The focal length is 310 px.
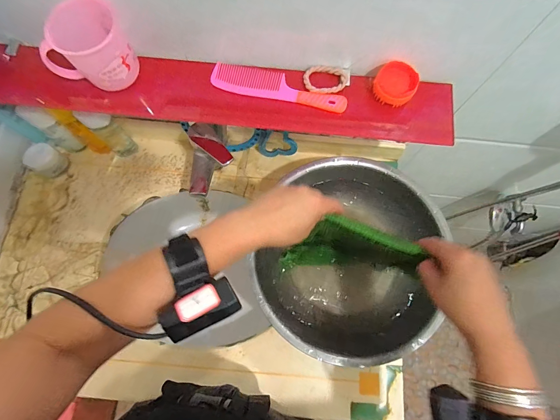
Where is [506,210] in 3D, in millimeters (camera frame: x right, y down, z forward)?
(605, 1, 822)

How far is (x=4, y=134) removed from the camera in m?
0.604

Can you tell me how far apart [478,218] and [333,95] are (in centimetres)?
99.2

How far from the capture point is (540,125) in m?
0.547

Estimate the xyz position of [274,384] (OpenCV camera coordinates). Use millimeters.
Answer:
(-10, 313, 551)

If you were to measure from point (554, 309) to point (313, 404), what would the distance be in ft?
3.479

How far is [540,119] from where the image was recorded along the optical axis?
527 millimetres

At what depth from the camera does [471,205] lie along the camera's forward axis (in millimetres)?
869

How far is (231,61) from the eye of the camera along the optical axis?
46.2 centimetres

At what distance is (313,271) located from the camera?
0.580 m

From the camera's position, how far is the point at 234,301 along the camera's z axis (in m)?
0.287

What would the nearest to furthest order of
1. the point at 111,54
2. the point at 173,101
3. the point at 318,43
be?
the point at 111,54, the point at 318,43, the point at 173,101

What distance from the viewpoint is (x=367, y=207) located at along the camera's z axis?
627mm

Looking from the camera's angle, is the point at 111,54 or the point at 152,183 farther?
the point at 152,183

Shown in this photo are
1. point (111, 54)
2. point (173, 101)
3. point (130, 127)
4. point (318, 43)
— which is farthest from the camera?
point (130, 127)

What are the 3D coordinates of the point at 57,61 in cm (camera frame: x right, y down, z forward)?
(-28.9, -19.3, 39.9)

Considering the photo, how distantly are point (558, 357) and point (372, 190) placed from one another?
101.8 cm

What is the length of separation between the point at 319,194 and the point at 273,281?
0.806ft

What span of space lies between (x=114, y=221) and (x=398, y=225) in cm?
57.8

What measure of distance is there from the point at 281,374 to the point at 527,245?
1165mm

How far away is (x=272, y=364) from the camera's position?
56.1 centimetres

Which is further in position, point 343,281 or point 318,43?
point 343,281
